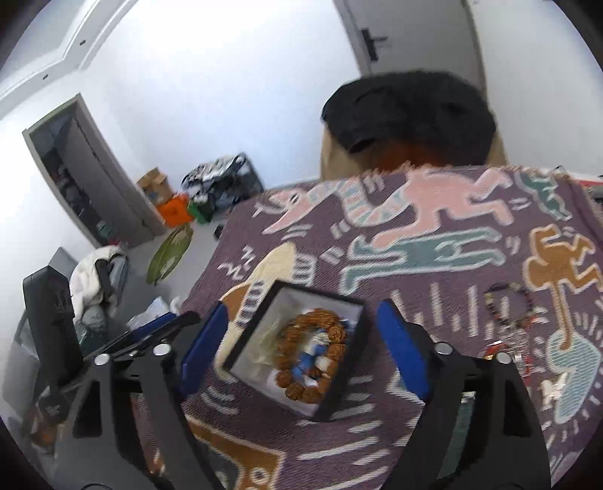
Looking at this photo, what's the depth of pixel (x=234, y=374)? 19.4 cm
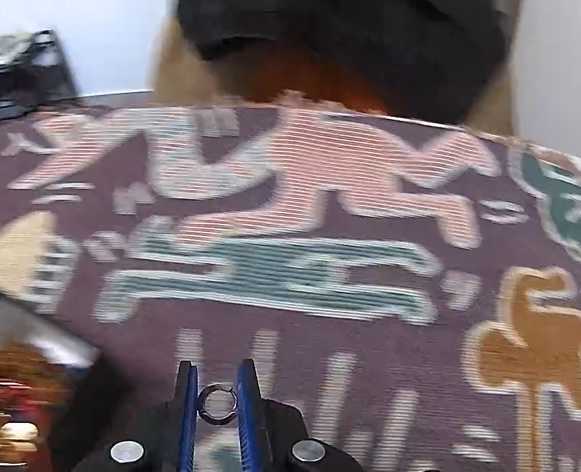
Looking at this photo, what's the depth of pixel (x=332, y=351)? 25.2 cm
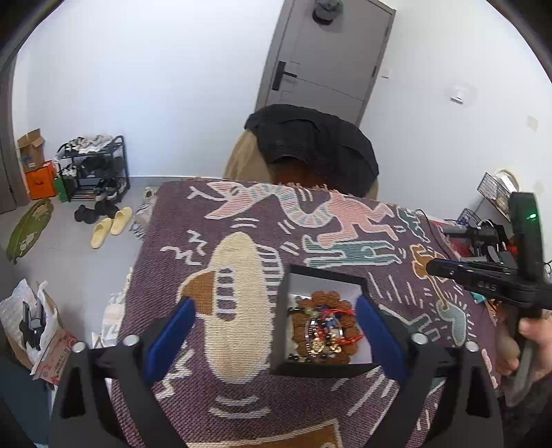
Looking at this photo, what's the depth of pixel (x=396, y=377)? 6.2 cm
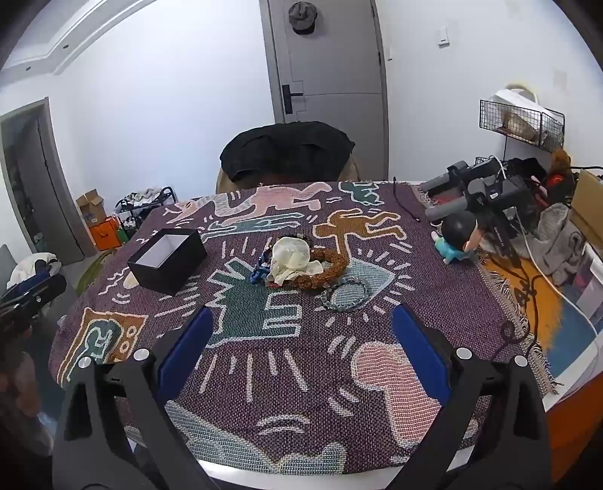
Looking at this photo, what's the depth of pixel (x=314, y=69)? 140.4 cm
